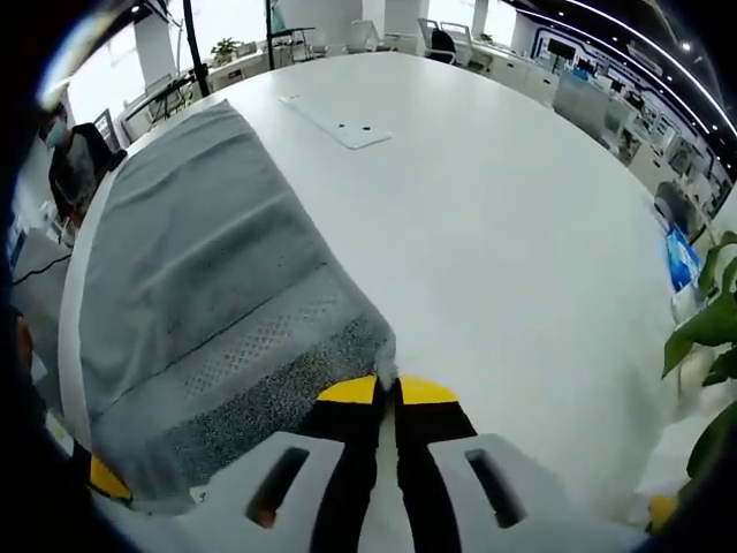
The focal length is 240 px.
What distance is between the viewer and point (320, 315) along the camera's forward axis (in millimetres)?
132

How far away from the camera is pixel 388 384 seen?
0.373ft

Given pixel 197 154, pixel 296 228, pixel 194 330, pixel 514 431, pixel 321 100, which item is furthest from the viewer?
pixel 321 100

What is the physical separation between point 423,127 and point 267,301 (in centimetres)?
27.2

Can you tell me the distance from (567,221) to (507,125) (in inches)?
8.63

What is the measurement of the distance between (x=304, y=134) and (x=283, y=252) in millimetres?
190

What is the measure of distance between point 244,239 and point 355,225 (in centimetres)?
8.5

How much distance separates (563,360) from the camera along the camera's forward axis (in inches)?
4.78

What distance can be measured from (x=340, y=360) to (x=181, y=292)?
0.428 ft

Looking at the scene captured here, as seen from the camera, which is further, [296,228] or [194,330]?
[296,228]

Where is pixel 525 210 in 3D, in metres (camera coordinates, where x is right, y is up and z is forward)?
(0.137, 0.054, 0.194)

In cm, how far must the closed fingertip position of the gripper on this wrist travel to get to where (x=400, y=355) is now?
0.7

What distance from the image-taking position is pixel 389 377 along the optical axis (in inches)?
4.54

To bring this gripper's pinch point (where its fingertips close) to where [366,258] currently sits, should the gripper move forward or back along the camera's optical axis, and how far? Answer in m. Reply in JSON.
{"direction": "forward", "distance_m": 0.035}

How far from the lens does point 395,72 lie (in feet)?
1.542

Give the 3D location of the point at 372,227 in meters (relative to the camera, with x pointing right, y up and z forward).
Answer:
(-0.005, 0.029, 0.177)

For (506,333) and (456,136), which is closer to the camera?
(506,333)

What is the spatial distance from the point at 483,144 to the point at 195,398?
1.213 feet

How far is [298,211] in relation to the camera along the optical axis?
0.182m

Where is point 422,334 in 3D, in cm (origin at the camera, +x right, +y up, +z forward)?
(2.5, -3.9, 13.5)

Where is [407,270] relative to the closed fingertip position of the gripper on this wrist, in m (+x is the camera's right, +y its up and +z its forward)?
(0.007, 0.054, 0.030)

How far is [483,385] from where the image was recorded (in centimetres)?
11.8

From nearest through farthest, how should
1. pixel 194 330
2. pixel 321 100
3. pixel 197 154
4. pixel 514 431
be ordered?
pixel 514 431, pixel 194 330, pixel 197 154, pixel 321 100

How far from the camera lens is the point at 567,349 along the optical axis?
12.5cm

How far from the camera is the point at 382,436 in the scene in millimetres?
104

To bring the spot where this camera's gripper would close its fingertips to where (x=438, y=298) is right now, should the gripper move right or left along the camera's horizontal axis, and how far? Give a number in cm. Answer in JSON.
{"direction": "right", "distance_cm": 2.5}

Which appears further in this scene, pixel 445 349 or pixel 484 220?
pixel 484 220
